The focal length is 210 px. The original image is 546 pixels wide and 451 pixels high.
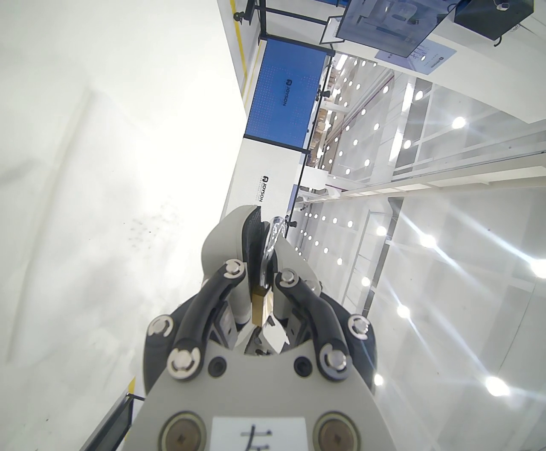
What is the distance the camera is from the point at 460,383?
14.278 feet

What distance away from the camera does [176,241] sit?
0.346 meters

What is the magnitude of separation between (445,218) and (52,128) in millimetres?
7476

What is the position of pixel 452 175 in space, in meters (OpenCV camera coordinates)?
(5.240, -1.412, 5.423)

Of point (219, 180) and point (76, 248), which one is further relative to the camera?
point (219, 180)

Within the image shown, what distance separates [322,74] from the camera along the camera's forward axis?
9.552 feet

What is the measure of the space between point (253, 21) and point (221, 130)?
306.9 cm

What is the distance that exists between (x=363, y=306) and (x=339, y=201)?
154.37 inches

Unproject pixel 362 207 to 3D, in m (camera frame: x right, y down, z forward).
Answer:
(3.469, -0.660, 7.231)

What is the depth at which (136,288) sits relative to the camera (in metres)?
0.260

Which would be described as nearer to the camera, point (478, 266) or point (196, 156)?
point (196, 156)

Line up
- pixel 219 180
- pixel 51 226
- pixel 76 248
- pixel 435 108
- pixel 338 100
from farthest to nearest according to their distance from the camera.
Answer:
pixel 338 100 > pixel 435 108 > pixel 219 180 > pixel 76 248 > pixel 51 226

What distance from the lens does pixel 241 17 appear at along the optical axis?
1.853 m

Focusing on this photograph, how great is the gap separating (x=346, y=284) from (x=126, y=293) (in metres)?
8.099

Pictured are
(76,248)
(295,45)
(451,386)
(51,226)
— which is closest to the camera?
(51,226)

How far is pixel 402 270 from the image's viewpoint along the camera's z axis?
606.4 centimetres

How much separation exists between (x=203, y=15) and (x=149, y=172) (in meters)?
0.200

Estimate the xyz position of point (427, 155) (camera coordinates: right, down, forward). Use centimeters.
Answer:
(487.0, -211.4, 588.0)

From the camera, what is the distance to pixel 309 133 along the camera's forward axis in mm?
3046

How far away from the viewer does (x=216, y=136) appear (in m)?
0.393

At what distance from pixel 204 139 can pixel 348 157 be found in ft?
27.942

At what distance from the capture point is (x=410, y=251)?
6.004 meters

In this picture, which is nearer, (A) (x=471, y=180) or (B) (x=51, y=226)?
(B) (x=51, y=226)
